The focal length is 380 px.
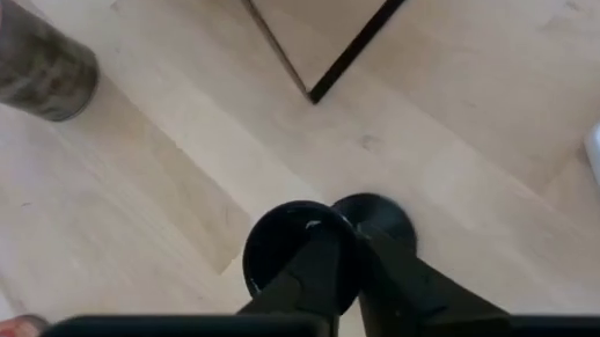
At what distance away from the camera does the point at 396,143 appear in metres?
0.261

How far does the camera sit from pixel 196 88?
29.5 cm

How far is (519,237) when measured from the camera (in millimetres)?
237

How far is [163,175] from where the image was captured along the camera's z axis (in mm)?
288

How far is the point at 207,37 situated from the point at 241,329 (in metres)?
0.300

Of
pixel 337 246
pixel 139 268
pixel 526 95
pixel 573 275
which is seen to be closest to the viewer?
pixel 337 246

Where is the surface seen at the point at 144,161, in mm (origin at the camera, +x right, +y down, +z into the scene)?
(-121, -5, 293)

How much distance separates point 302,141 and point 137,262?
0.153 meters

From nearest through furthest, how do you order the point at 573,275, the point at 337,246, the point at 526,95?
the point at 337,246 → the point at 573,275 → the point at 526,95

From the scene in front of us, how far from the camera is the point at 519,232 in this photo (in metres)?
0.238

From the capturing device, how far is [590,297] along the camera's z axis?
22.5cm

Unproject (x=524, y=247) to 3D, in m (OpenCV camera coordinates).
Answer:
(0.145, 0.051, 0.236)

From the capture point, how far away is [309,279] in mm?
69

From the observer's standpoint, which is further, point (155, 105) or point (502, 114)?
point (155, 105)

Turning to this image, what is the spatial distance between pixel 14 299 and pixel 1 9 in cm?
21.6

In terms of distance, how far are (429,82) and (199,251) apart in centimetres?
20.5

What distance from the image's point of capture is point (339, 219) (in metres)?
0.105

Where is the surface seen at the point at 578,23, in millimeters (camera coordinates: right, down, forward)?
(192, -100, 252)

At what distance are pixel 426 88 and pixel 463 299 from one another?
226 mm

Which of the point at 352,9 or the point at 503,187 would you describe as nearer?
the point at 503,187

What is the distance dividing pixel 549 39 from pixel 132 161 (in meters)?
0.318

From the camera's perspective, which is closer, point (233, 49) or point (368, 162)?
point (368, 162)

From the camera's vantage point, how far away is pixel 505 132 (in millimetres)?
249
